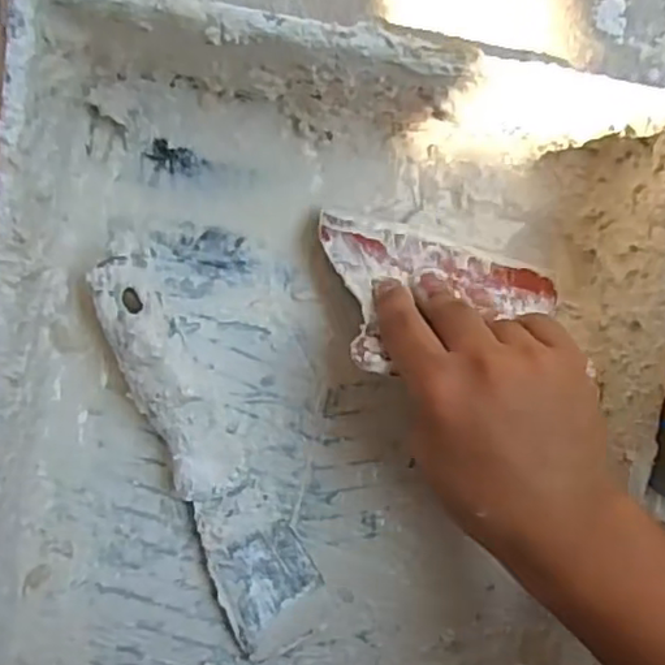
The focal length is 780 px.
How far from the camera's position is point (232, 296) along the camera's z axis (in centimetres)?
36.6

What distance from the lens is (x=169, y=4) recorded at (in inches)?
11.76

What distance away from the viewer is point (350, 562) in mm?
366

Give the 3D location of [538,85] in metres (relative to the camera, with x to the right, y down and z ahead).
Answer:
(0.093, -0.109, 0.362)

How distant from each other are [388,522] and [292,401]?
0.246ft

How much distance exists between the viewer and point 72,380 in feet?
1.125

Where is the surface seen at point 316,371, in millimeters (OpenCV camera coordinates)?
(-7, 20, 364)

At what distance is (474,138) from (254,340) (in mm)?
143

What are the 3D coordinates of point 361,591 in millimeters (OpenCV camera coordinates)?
(14, 126, 366)

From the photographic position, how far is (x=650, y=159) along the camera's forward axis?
1.174 feet

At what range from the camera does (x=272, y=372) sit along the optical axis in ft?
1.177

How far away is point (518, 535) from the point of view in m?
0.278

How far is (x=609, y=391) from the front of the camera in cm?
36.5

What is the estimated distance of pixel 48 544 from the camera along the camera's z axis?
0.342 meters

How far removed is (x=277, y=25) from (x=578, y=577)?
231mm

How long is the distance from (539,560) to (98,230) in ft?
0.783

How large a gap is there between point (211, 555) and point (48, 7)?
8.98 inches

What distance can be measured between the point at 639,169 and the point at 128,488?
0.275 m
